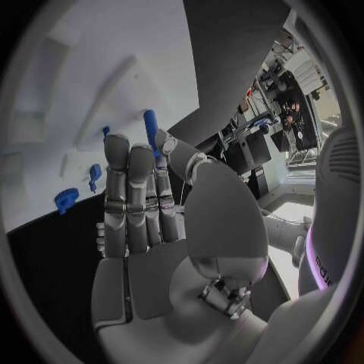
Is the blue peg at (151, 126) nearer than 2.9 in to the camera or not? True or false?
false
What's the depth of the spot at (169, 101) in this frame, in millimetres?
133
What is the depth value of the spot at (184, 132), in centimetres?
30.2
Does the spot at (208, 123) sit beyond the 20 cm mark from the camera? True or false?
true
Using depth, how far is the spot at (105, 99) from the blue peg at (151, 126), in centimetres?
6.2
